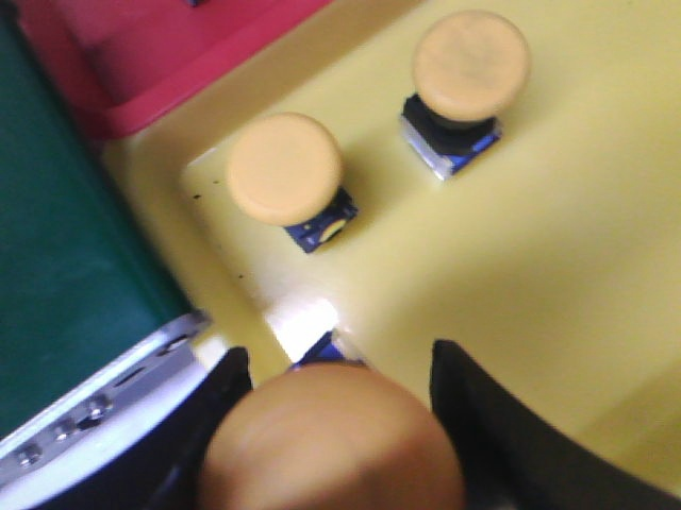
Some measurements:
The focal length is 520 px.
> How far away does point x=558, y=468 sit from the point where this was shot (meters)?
0.066 m.
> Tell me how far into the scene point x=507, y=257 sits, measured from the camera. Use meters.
0.236 m.
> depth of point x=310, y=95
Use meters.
0.256 m.
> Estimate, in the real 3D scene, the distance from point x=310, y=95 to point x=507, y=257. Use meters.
0.121 m.
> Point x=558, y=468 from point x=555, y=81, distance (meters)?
0.221 m.
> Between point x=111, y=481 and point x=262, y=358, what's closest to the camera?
Point x=111, y=481.
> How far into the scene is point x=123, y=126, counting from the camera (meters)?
0.226 m.
